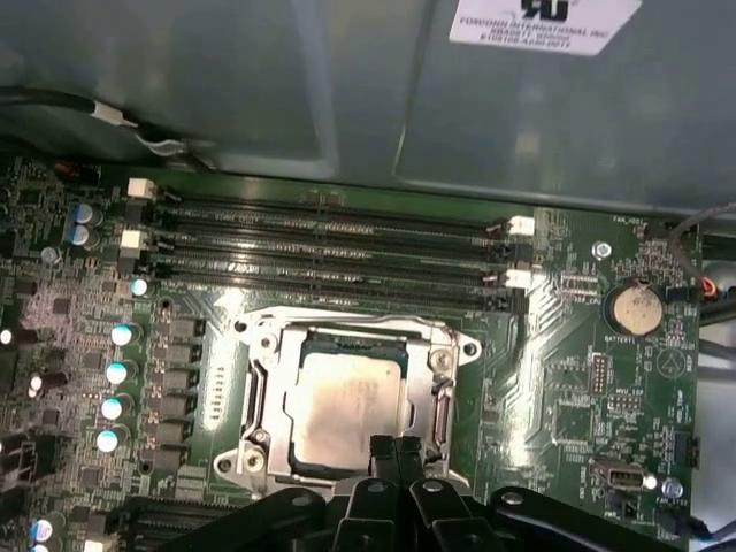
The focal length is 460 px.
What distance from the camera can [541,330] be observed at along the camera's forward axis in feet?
0.617

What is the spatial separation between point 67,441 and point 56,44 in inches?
5.84

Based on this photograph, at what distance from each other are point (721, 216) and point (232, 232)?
0.659 ft

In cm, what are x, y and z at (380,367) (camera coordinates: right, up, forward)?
(0.6, -3.4, 17.8)

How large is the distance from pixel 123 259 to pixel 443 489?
137 mm

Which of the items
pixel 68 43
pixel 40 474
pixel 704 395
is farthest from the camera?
pixel 704 395

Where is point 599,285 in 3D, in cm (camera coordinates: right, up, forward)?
(9.8, -0.2, 19.0)

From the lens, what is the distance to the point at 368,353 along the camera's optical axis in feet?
0.600

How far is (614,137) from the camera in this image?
0.413ft

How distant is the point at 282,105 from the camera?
0.133m

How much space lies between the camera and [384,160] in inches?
6.47

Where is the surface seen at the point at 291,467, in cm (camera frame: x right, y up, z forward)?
(-2.9, -7.3, 17.7)

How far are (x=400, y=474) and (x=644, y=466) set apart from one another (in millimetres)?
121

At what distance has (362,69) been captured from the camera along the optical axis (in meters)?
0.106

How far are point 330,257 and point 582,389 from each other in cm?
11.7

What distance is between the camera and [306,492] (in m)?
0.112

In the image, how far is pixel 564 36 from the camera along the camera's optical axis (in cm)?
8.5

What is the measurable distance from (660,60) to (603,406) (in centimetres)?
14.2

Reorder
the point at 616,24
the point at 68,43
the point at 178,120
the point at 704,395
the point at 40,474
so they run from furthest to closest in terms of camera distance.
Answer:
the point at 704,395, the point at 40,474, the point at 178,120, the point at 68,43, the point at 616,24

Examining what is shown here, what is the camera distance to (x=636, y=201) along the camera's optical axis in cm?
18.2

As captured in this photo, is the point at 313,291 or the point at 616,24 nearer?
the point at 616,24

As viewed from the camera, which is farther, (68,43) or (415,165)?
(415,165)

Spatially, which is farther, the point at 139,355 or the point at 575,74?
the point at 139,355
